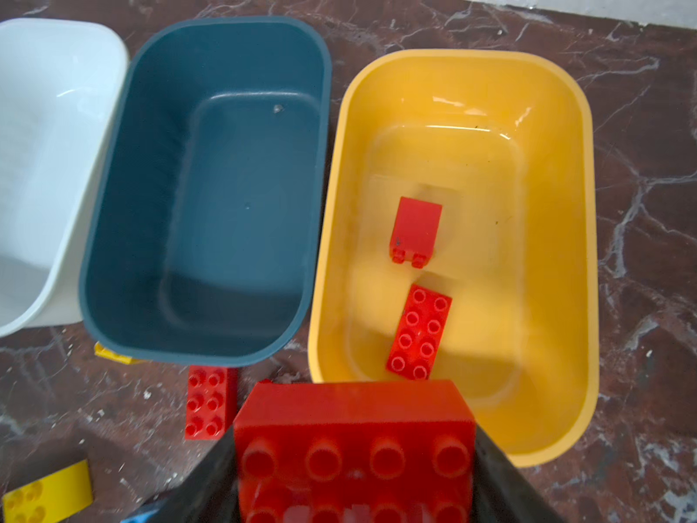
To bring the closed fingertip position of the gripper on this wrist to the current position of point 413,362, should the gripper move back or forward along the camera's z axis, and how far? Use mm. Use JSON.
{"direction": "forward", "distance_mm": 118}

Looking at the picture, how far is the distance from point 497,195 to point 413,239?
93mm

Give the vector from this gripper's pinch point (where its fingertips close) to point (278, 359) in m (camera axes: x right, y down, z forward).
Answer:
(-0.058, 0.025, 0.150)

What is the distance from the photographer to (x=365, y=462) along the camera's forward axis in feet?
0.23

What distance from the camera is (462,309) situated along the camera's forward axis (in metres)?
0.23

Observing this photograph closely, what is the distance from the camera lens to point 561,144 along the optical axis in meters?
0.21

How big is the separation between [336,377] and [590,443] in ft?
0.63

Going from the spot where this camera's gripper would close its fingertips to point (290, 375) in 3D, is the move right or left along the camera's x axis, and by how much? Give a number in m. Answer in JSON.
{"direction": "left", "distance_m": 0.047}

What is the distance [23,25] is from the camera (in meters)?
0.26

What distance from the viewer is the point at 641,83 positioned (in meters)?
0.26

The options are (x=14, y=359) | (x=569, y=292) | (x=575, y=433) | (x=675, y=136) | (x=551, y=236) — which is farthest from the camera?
(x=14, y=359)

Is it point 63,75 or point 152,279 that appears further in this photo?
point 63,75

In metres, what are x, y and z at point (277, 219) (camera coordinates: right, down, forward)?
(-0.063, -0.035, 0.264)

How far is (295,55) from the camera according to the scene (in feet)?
0.82

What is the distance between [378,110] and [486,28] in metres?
0.15

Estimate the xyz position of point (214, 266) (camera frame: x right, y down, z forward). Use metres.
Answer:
(-0.119, 0.004, 0.262)

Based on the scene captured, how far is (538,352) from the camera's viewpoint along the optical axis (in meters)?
0.20

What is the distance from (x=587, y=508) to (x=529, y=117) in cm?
26.8

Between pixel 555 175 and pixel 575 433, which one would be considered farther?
pixel 555 175

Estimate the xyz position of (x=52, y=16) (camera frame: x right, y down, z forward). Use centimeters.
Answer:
(-34.4, -26.7, 34.8)

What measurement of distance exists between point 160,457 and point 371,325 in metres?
0.20

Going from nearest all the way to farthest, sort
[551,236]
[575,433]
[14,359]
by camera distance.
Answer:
[575,433]
[551,236]
[14,359]

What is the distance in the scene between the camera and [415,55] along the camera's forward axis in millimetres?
210

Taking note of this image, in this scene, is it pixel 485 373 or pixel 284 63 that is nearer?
pixel 485 373

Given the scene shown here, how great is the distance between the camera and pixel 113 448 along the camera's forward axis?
0.805ft

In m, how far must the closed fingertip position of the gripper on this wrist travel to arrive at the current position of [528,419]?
0.15

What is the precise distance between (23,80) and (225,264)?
0.877ft
